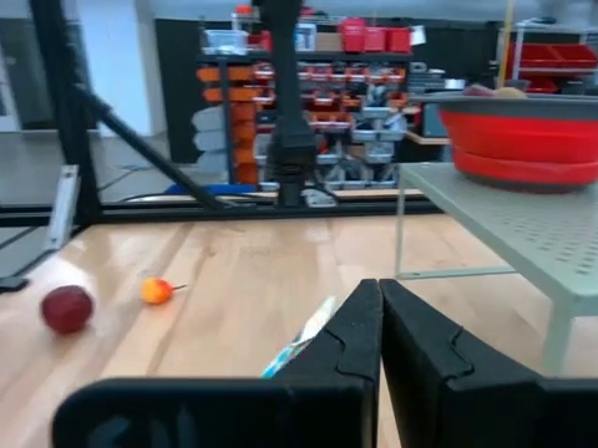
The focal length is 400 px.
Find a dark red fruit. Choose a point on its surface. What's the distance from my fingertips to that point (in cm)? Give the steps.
Where the fingertips would meet: at (376, 293), depth ≈ 10.9 cm
Dark red fruit: at (67, 304), depth ≈ 39.9 cm
Forward = object depth - fingertip depth = 39.9 - 10.9 = 29.0 cm
Right of the fingertips ≈ -28.2 cm
Down from the fingertips ≈ 6.1 cm
Total distance = √(forward² + right² + down²) = √(29.0² + (-28.2)² + 6.1²) = 40.9 cm
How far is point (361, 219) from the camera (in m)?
0.76
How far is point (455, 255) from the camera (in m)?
0.60
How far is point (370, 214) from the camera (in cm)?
78.0
